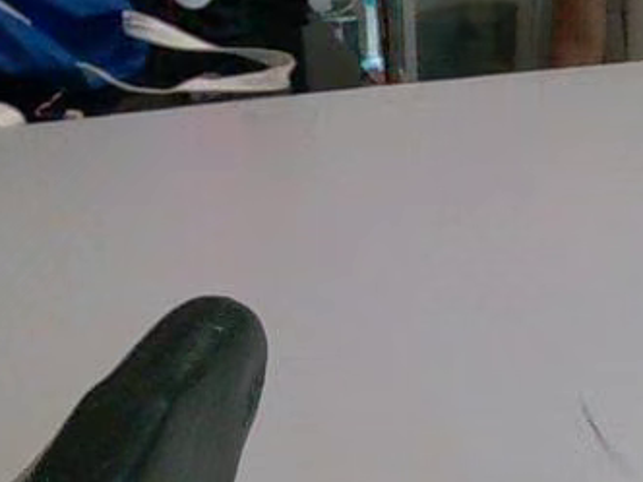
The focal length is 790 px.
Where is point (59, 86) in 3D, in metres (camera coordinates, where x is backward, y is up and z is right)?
(-0.721, 0.132, -0.222)

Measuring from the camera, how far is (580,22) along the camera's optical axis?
36.96 inches

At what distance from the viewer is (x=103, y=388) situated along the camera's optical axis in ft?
0.256

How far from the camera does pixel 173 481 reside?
0.074 meters

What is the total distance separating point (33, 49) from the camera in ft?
2.369

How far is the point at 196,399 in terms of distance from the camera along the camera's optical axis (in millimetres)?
81

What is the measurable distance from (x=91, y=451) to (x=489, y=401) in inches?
8.07

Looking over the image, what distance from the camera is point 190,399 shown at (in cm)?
7.9

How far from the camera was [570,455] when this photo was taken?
0.740ft

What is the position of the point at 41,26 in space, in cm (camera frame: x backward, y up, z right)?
(-74.4, 18.8, -24.3)

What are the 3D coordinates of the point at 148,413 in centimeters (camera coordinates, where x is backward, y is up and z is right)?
(-7.3, -1.6, -1.6)

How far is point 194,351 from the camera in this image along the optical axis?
3.34 inches

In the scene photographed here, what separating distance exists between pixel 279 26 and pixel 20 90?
0.344 metres

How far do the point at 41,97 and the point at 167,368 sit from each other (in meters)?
0.678

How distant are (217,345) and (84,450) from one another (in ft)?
0.072

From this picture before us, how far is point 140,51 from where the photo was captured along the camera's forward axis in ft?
2.547

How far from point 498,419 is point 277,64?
0.558m
